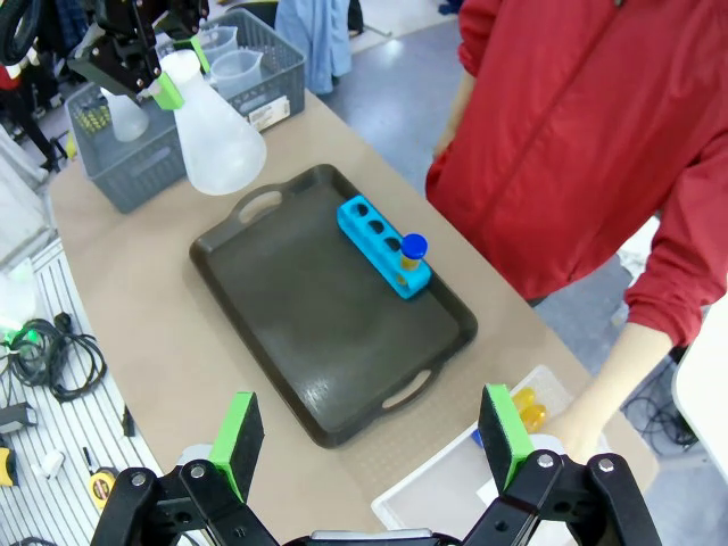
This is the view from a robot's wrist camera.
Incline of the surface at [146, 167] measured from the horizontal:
85 degrees
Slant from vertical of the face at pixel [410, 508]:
89 degrees
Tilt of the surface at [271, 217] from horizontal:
0 degrees
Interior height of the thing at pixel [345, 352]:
0.02m
